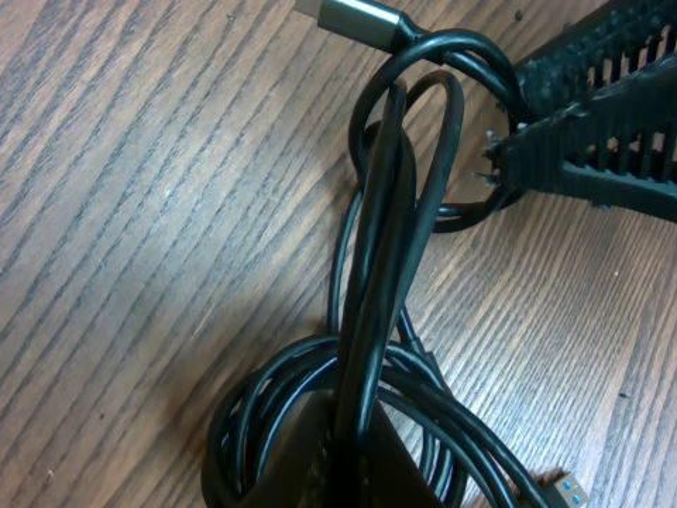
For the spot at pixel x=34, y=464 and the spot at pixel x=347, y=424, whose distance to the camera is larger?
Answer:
spot at pixel x=34, y=464
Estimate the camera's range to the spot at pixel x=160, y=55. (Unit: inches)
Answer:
6.8
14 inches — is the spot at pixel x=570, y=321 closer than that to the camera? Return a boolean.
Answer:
True
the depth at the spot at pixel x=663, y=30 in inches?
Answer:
4.9
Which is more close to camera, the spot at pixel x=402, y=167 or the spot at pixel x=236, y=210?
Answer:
spot at pixel x=402, y=167
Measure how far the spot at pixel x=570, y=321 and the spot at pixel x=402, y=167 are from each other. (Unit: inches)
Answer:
6.0
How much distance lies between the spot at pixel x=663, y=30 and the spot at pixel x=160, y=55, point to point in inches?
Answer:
6.5
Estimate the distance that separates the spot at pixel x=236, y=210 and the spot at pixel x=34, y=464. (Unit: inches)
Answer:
4.2
